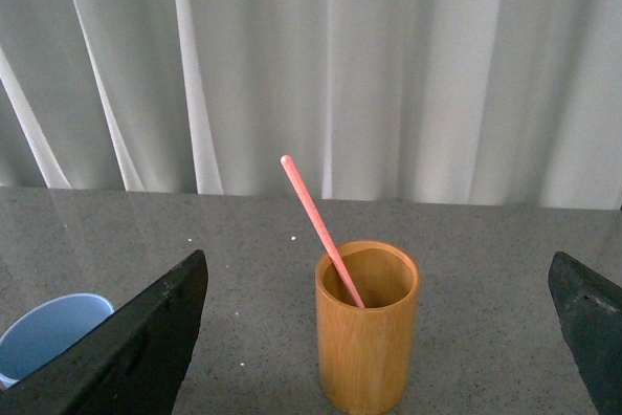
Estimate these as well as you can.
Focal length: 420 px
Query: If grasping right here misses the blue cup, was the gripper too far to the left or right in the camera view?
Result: right
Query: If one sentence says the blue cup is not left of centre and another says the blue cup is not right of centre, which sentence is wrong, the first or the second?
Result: the first
